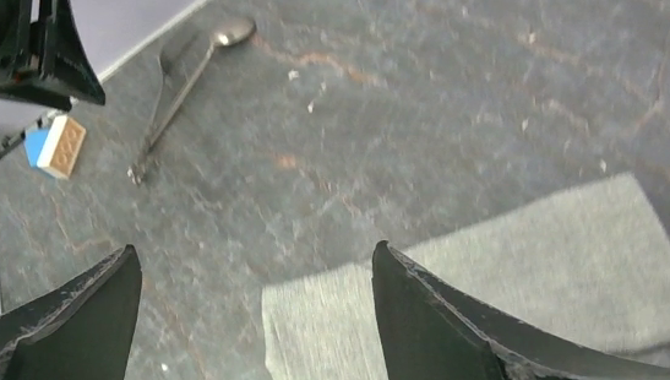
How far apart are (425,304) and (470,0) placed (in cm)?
42.7

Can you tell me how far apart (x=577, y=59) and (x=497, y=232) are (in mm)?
159

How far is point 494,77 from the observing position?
17.10 inches

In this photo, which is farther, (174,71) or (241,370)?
(174,71)

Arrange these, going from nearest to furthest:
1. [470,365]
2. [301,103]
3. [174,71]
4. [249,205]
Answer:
[470,365]
[249,205]
[301,103]
[174,71]

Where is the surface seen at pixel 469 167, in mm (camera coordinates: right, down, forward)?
(97, -17, 407)

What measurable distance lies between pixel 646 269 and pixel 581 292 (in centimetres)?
3.5

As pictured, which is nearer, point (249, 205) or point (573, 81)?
point (573, 81)

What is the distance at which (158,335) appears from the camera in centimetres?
42.9

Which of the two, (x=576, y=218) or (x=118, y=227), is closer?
(x=576, y=218)

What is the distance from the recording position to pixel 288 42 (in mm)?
530

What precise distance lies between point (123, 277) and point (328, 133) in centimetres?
35.2

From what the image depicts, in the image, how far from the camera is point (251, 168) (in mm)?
475

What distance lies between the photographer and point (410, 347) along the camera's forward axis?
0.114m

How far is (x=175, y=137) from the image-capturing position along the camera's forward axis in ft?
1.725

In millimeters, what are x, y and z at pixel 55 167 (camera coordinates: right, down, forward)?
(-305, -25, 542)

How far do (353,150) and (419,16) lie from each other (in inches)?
5.55

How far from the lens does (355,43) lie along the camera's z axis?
1.640ft

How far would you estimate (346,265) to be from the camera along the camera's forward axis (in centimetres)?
40.4

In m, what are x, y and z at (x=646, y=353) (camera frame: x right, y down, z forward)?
(0.173, 0.092, 0.321)

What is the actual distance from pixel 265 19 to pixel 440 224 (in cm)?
30.3

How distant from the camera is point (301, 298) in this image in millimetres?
371

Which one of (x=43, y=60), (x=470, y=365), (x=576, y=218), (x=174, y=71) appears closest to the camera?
(x=470, y=365)
